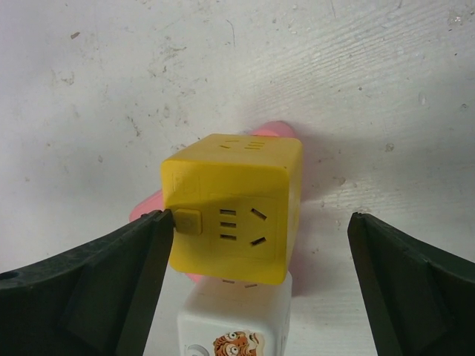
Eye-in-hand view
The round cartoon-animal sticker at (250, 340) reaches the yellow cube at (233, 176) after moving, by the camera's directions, 1 centimetre to the left, 9 centimetres up and 3 centimetres back.
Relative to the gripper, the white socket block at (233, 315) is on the left.
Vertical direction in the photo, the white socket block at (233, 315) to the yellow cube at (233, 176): up.
